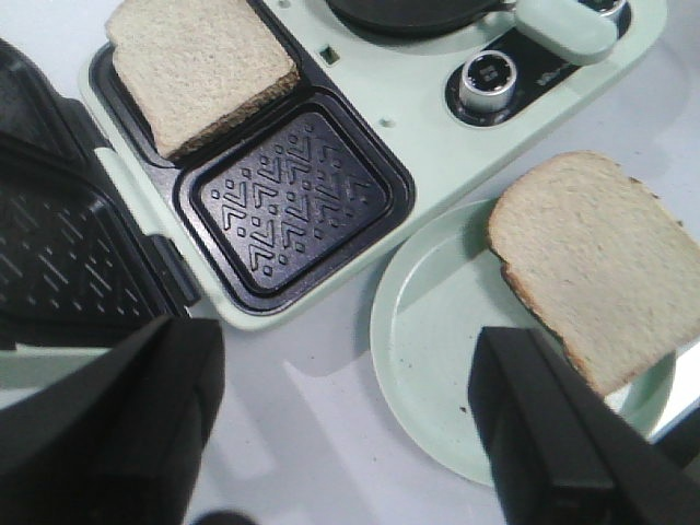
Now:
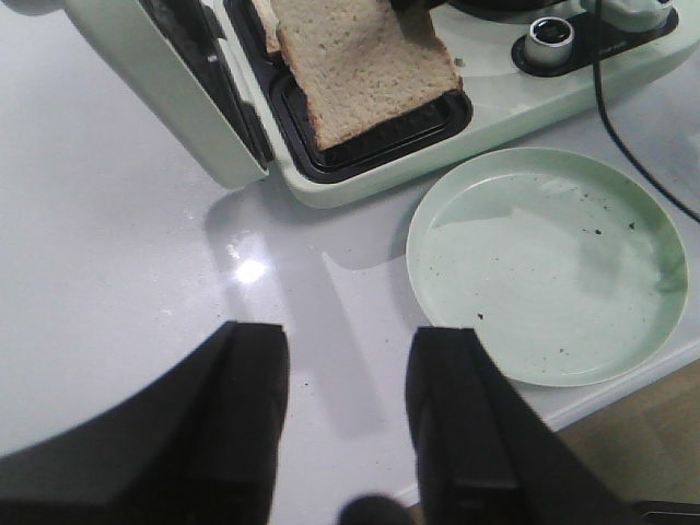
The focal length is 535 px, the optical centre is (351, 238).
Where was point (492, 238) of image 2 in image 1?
[464, 314]
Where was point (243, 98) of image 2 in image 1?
[145, 230]
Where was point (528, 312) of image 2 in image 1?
hidden
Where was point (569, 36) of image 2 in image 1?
[510, 76]
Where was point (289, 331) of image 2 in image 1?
[268, 467]
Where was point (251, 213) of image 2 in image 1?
hidden
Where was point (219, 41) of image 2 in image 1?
[97, 152]
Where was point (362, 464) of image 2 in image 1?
out of view
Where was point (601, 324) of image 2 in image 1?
hidden
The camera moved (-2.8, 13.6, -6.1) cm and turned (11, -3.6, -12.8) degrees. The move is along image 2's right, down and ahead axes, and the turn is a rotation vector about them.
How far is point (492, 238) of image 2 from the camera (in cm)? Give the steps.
Same point in image 1: (464, 314)
Lens distortion: small
With the camera's turn undone = (464, 314) rotated by (-11, 3.6, 12.8) degrees = (473, 454)
Parallax in y = 454 - 238 = 216 px
Pixels from centre = 454 - 238 = 216 px
Depth = (focal length * move down - pixels from centre * move ahead) / parallax = (535 * 13.6 - 216 * (-6.1)) / 216 = (7276 - (-1317.6)) / 216 = 8593.6 / 216 = 39.8 cm
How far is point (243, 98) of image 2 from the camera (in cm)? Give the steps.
Same point in image 1: (145, 230)
Lens distortion: small
With the camera's turn undone = (145, 230) rotated by (-11, 3.6, 12.8) degrees = (177, 290)
Parallax in y = 290 - 98 = 192 px
Pixels from centre = 290 - 238 = 52 px
Depth = (focal length * move down - pixels from centre * move ahead) / parallax = (535 * 13.6 - 52 * (-6.1)) / 192 = (7276 - (-317.2)) / 192 = 7593.2 / 192 = 39.5 cm
